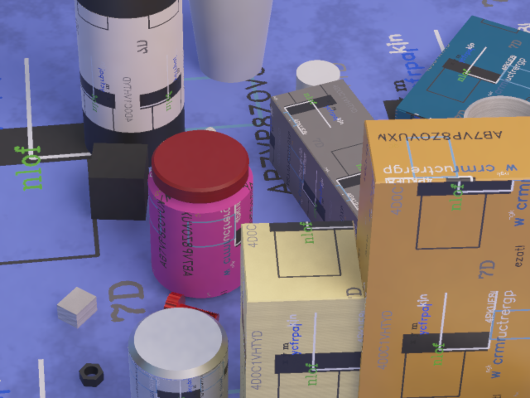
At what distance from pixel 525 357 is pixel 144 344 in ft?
0.815

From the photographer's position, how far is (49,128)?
1440 millimetres

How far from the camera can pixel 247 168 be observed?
4.021 feet

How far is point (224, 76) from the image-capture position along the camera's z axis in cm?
149.0

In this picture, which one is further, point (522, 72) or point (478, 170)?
point (522, 72)

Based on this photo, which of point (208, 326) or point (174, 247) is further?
point (174, 247)

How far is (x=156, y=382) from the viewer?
1.058 meters

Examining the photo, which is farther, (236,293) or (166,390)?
(236,293)

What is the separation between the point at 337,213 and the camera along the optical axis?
1.286 meters

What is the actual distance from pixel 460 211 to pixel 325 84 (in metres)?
0.470

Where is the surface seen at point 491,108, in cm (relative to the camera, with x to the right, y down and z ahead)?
(18.7, -7.5, 134.3)

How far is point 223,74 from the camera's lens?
4.881 feet

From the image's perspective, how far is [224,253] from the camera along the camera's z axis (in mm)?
1246

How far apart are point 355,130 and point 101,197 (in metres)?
0.215

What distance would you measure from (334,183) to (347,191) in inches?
0.55

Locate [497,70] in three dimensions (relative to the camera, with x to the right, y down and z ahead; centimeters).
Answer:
(21.1, -11.6, 148.2)

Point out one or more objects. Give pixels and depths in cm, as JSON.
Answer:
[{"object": "nut", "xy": [89, 371], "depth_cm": 121.3}]

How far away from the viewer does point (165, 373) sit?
1053mm
